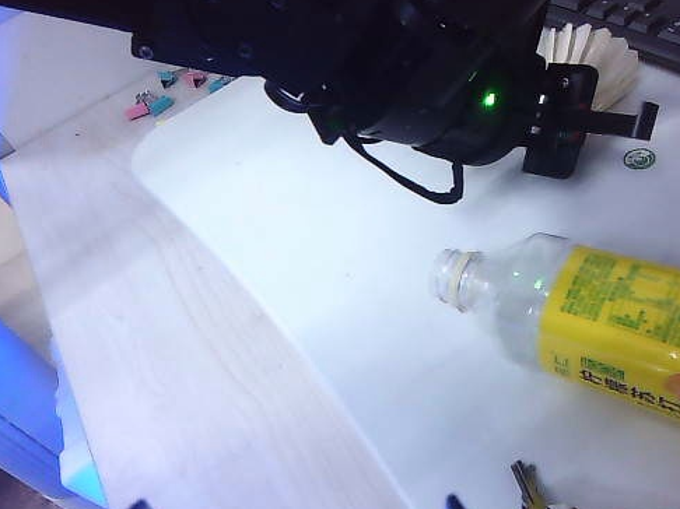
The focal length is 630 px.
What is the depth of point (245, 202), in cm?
48.5
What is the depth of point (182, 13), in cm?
22.9
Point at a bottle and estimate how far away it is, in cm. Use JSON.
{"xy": [670, 340], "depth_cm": 25.5}
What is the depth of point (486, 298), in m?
0.328
